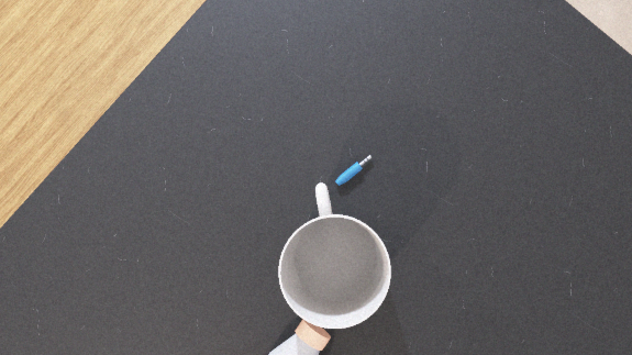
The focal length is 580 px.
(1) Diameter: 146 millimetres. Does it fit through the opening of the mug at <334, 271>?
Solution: No
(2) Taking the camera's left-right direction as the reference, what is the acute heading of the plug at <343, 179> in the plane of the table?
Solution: ~39°
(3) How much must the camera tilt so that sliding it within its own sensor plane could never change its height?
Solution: ~3°
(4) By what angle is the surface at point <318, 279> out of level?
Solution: ~0°
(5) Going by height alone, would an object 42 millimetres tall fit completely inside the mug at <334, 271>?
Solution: Yes
